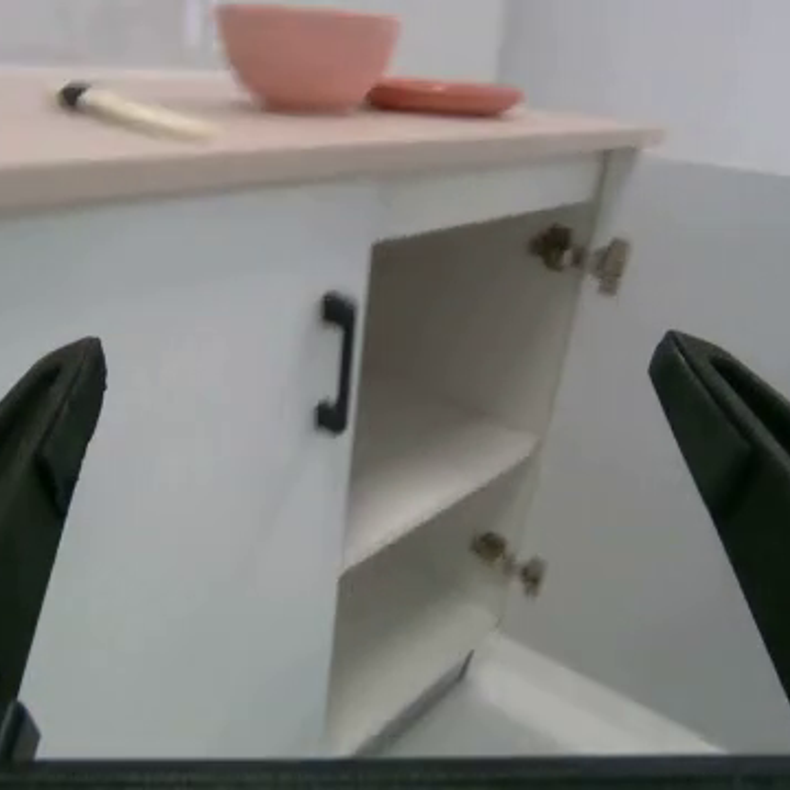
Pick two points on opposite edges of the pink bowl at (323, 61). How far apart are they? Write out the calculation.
Real span ≈ 12.5 cm
Edges: (228, 54), (387, 66)
Apparent span = sqrt((387 - 228)^2 + (66 - 54)^2) = 159 px
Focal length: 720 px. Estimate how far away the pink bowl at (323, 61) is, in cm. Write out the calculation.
Depth = focal length * real span / apparent span = 720 * 12.5 / 159 = 56.6 cm
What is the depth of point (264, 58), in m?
0.536
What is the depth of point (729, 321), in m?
0.731
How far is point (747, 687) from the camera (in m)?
0.841
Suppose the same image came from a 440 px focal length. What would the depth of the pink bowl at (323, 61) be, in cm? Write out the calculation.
Depth = focal length * real span / apparent span = 440 * 12.5 / 159 = 34.6 cm
